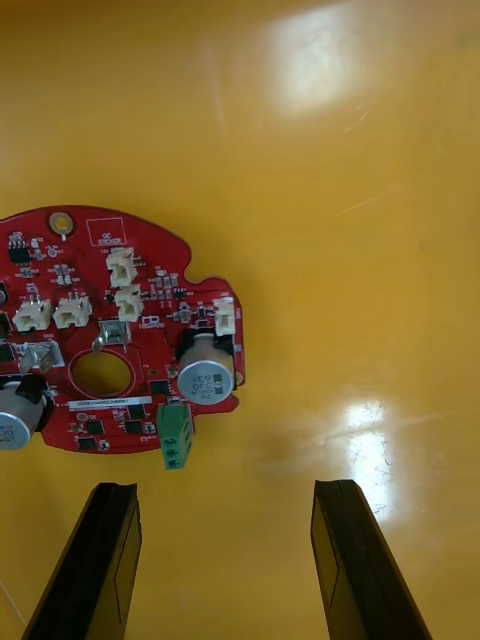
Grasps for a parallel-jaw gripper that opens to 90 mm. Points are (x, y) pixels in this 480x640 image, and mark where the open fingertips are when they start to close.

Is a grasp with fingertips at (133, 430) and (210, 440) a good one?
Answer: Yes

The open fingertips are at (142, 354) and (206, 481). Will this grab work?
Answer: No

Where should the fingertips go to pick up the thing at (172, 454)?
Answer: [[129, 434], [224, 417]]

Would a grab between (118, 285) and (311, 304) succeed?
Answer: No

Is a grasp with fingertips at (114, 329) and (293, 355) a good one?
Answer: Yes

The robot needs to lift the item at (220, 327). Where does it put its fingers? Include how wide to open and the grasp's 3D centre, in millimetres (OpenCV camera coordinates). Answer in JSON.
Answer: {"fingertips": [[98, 320], [305, 371]], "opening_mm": 64, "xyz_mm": [-7, 11, 116]}

